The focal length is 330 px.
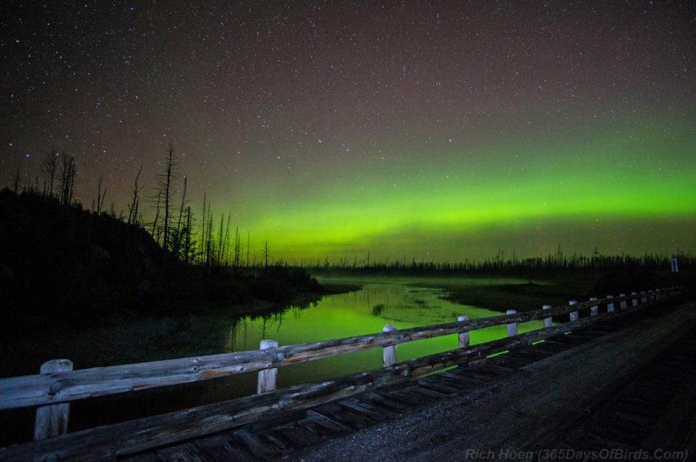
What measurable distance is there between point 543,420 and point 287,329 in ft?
65.1

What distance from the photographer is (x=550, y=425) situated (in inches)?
170

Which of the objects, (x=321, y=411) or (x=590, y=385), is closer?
(x=321, y=411)

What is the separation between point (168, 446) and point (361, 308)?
3317cm

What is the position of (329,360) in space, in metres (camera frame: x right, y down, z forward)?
(-0.80, 5.77, 14.81)

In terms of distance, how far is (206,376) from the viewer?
400cm

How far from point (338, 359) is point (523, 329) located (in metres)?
13.5

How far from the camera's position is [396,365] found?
607cm

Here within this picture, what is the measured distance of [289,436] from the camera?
13.6 ft

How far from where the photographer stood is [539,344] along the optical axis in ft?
32.2

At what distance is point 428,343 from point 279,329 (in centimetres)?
975

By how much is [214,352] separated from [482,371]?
1253 centimetres

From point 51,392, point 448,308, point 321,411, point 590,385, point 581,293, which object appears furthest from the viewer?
point 581,293

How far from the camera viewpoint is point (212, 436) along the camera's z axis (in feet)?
13.4

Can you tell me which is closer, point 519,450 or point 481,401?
point 519,450

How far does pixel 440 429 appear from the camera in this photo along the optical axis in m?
4.27

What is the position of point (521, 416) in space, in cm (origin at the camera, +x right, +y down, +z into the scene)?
(243, 259, 466)

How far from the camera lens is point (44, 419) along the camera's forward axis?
3.09m

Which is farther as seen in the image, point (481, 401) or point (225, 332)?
point (225, 332)

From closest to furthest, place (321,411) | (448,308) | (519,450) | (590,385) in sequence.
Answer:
(519,450), (321,411), (590,385), (448,308)

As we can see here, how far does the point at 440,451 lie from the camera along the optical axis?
12.2 ft

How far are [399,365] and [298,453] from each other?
284cm

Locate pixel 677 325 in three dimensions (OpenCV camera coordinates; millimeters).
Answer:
(12948, 3720, 13047)
